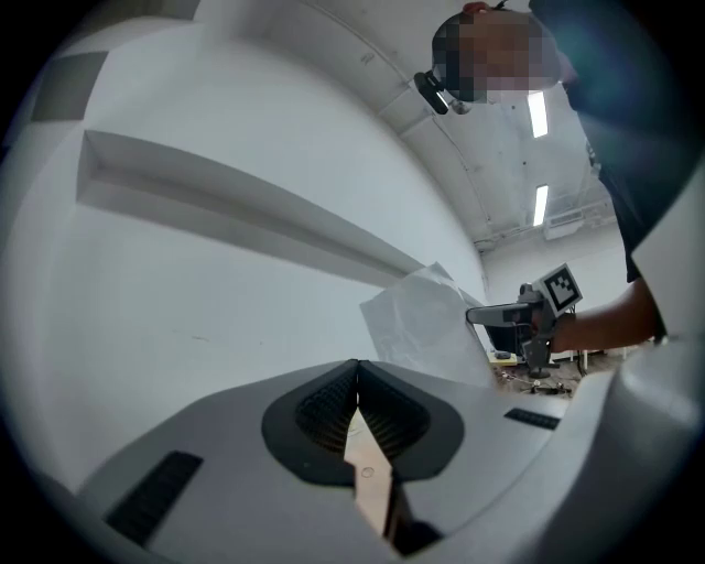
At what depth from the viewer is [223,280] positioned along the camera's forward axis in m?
0.418

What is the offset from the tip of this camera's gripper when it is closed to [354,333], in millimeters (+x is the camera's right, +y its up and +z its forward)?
(-12, -182, 598)

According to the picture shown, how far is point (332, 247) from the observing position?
2.404 ft

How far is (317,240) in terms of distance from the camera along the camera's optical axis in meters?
0.687

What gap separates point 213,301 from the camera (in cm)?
38.8

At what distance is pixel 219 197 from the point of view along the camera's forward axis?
432mm

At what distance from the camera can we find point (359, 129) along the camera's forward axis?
889 millimetres

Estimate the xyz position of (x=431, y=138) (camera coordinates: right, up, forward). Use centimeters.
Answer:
(89.7, 167.1, 150.4)

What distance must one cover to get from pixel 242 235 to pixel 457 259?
79.43 inches

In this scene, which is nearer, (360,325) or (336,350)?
(336,350)

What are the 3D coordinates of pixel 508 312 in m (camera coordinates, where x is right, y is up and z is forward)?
(0.228, -0.049, 0.193)

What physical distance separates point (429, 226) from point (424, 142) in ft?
4.183

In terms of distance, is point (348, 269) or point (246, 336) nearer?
point (246, 336)

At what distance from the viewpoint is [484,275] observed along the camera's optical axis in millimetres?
3547

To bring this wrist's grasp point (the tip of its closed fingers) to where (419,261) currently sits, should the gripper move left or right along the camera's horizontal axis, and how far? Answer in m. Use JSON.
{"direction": "right", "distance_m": 0.375}

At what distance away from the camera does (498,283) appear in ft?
11.239

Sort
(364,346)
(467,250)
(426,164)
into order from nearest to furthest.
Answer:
(364,346)
(426,164)
(467,250)

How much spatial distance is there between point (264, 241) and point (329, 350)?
469 millimetres

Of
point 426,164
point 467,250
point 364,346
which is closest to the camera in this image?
point 364,346

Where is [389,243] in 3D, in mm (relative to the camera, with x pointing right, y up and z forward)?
(161, 168, 762)

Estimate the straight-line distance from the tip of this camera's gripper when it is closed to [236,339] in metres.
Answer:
0.479

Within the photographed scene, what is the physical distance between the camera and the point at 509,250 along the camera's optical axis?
130.21 inches

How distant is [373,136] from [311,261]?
1.124 m

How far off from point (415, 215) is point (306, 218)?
84.6 centimetres

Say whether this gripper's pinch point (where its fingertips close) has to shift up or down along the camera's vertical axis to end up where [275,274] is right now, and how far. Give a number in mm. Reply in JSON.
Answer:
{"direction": "up", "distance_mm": 70}

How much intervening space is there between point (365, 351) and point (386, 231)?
1.875 feet

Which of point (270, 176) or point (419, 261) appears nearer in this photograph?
point (270, 176)
